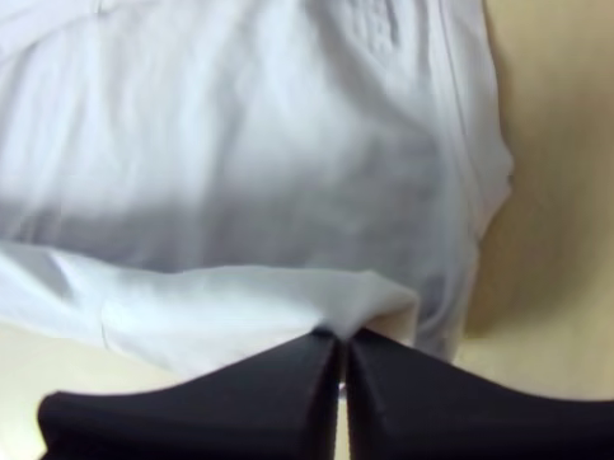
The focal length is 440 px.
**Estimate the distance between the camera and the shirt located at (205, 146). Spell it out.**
twenty centimetres

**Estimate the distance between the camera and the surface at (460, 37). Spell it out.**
sixteen centimetres

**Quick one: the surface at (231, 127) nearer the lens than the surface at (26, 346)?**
yes

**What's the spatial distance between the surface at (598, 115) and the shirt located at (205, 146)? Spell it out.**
eighteen centimetres

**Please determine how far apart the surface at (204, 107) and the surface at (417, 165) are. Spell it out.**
ten centimetres

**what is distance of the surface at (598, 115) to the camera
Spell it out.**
sixteen centimetres

